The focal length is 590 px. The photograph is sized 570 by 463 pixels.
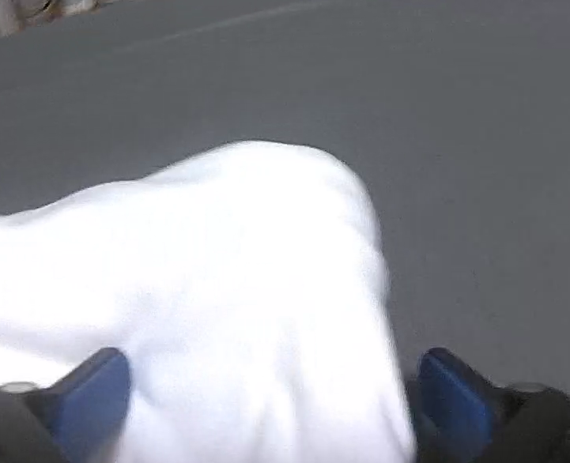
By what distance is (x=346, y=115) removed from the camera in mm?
243

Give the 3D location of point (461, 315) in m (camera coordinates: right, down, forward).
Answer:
(0.057, 0.027, 0.184)

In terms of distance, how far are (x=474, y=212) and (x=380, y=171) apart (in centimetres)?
3.9

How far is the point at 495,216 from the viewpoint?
0.675 ft

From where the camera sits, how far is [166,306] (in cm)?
12.2

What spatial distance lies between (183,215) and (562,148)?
0.548ft

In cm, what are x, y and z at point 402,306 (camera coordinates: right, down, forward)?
(3.8, 2.5, 18.8)

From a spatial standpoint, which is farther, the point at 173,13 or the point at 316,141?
the point at 173,13

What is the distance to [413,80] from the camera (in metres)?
0.252

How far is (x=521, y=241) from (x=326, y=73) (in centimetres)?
11.6

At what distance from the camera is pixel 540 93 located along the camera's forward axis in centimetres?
24.2

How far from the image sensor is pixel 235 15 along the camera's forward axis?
0.969 ft

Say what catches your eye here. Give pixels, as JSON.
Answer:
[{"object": "white garment", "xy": [124, 274]}]

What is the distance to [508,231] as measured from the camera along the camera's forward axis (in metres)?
0.201

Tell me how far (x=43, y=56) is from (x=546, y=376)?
0.284 meters

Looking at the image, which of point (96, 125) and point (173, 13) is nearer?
point (96, 125)

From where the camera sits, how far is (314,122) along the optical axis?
24.2 centimetres

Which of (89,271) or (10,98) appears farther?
(10,98)
